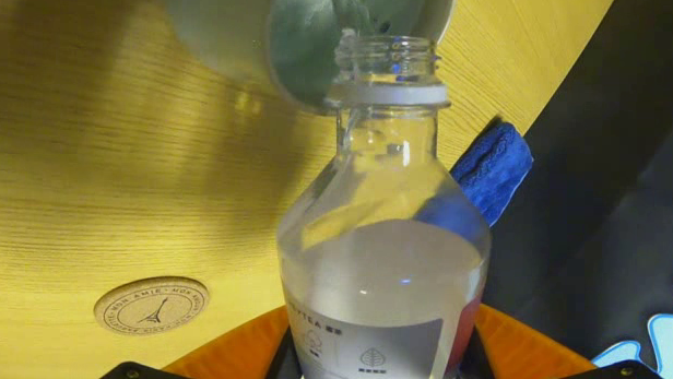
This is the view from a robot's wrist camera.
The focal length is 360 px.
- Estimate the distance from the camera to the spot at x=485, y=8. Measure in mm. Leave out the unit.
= 221
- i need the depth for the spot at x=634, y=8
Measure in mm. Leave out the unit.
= 282
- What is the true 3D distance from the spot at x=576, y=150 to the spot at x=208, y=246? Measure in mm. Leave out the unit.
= 432
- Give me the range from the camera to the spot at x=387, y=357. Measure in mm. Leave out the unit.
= 87
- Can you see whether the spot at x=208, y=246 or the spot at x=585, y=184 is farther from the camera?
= spot at x=585, y=184
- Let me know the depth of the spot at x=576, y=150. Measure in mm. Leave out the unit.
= 370
